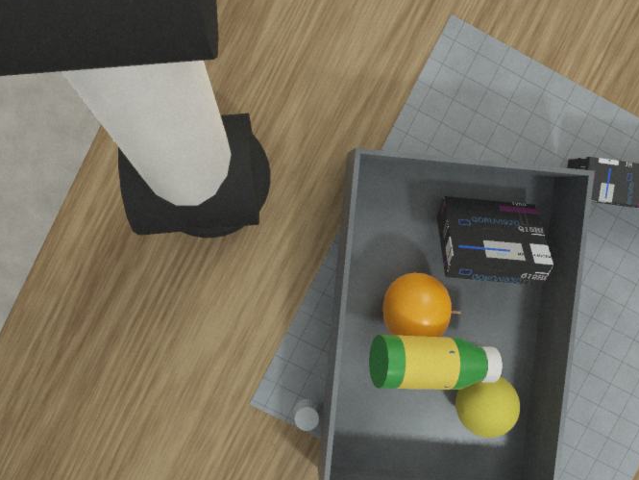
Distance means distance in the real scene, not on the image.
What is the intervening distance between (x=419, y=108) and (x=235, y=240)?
0.21 m

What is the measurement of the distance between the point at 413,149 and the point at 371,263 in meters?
0.11

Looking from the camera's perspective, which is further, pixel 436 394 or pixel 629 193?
pixel 436 394

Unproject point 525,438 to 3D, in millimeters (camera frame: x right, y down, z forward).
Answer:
(197, 190, 647)

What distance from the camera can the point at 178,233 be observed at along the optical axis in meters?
0.62

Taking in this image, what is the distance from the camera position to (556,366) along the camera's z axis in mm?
589

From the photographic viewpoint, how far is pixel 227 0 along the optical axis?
1.990ft

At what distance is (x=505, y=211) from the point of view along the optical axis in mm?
602

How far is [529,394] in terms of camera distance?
0.65 meters

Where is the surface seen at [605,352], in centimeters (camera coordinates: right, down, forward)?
(27.5, 10.8, 64.8)

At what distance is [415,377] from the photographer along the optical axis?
1.777 ft

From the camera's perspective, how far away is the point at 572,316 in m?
0.57

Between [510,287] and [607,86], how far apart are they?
20.9cm

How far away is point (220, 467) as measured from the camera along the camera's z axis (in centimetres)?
64.0

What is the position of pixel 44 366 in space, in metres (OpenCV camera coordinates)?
(-0.254, 0.117, 0.624)

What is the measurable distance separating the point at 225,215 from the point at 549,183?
0.32 m

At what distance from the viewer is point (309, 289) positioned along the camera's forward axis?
2.065ft

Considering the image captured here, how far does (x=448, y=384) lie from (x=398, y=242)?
0.14 metres

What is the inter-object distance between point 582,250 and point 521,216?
62mm
